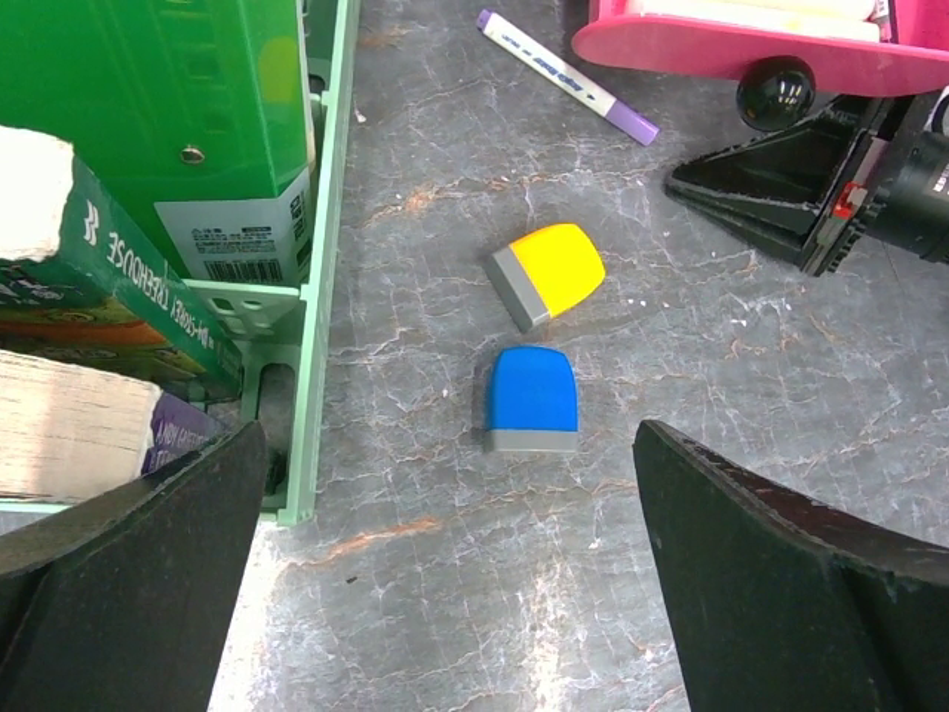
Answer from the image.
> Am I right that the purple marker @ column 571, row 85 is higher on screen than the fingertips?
Yes.
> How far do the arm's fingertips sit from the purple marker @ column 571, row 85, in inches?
About 11.3 inches straight-line.
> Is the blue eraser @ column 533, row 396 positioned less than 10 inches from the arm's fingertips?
Yes
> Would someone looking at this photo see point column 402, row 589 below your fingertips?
Yes.
